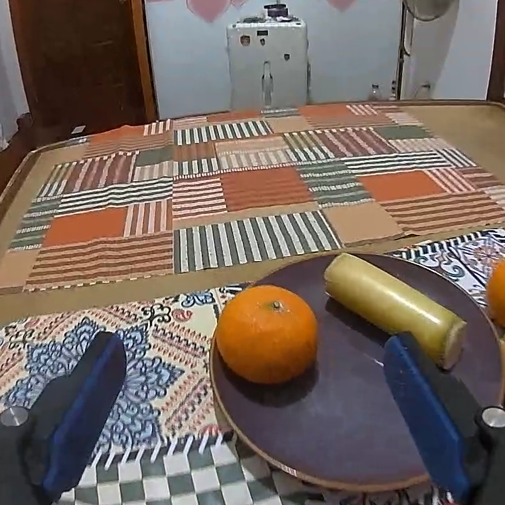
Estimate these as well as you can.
With respect to the patterned cloth at (232,188), is the dark purple plate at (331,428) on the right or the left as seen in the photo?
right
On screen, relative to the dark purple plate at (331,428), is the patterned cloth at (232,188) up or down?
up
Is a finger opening of 1 inch too small for the big orange at (267,329)? True or false?
true
